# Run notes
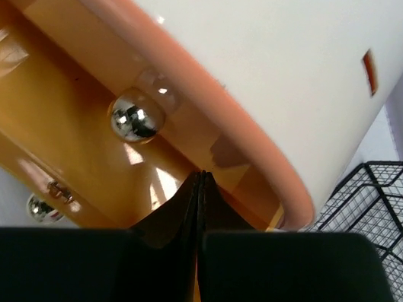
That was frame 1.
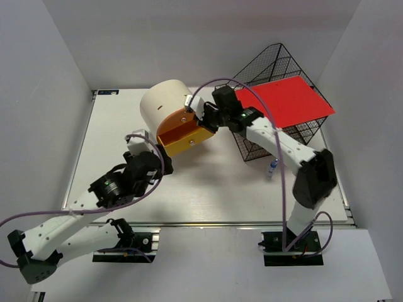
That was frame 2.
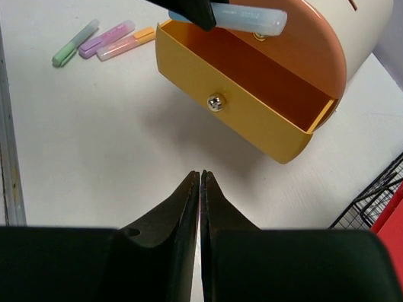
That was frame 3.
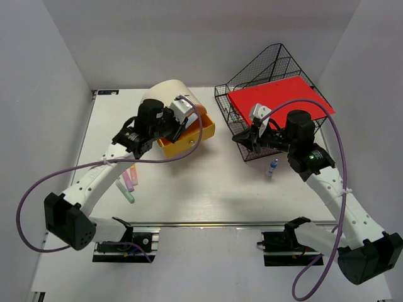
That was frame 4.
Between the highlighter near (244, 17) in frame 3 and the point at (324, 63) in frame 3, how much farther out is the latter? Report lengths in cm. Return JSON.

{"value_cm": 5.2}

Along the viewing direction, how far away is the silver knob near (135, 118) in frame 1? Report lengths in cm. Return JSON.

{"value_cm": 11.7}

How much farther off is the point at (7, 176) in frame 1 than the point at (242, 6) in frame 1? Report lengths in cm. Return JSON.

{"value_cm": 20.7}

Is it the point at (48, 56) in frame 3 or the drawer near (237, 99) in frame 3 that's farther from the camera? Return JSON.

{"value": "point at (48, 56) in frame 3"}

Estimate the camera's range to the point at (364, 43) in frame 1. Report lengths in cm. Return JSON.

{"value_cm": 11.2}

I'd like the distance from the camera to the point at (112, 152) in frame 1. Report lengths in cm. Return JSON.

{"value_cm": 21.6}

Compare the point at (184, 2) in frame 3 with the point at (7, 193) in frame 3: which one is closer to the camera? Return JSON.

{"value": "point at (184, 2) in frame 3"}

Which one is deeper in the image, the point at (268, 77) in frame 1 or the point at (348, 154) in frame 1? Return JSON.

{"value": "point at (348, 154) in frame 1"}

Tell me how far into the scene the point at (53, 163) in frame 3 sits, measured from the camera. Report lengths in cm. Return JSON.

{"value_cm": 45.3}

